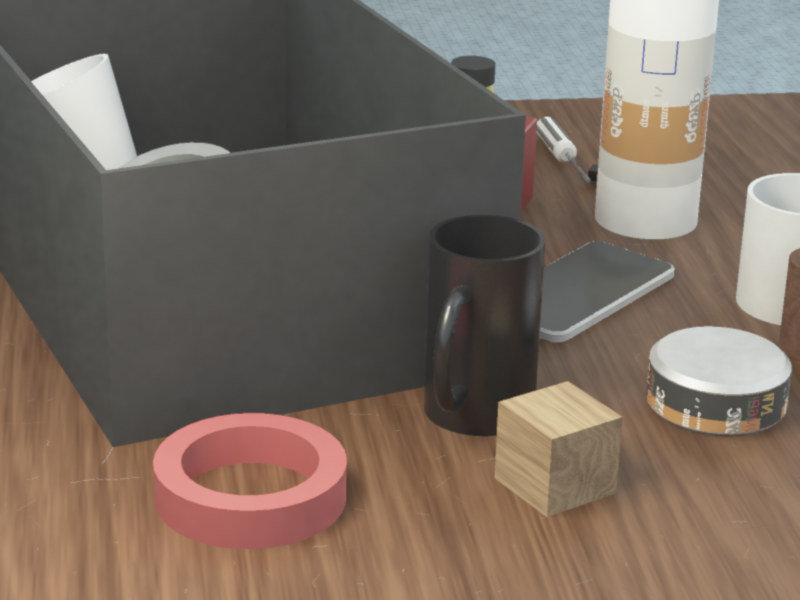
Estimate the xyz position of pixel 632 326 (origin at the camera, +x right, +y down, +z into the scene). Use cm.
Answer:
(15.3, 1.7, 129.7)

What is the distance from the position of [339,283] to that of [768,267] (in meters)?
0.310

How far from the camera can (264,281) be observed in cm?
113.4

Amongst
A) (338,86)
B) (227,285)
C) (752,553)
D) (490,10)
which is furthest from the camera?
(490,10)

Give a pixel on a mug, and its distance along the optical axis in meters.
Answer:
(481, 319), 1.126 meters

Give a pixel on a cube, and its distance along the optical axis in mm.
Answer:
(557, 448), 1063 mm

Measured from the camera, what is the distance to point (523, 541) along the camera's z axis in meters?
1.056

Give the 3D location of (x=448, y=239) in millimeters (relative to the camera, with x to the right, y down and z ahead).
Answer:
(29, -36, 1165)

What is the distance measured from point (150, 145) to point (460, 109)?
338 mm

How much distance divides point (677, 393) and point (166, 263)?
1.018ft

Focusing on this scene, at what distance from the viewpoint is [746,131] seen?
1.637 m

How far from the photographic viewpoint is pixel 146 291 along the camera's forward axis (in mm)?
1104

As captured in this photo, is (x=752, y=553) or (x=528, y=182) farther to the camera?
(x=528, y=182)

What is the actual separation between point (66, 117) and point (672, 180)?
17.05 inches

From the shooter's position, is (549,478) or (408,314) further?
(408,314)

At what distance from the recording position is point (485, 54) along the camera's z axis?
442.5 cm

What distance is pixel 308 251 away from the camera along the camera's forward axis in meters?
1.138

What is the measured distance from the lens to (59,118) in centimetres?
113.9

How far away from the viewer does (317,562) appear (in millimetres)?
1032
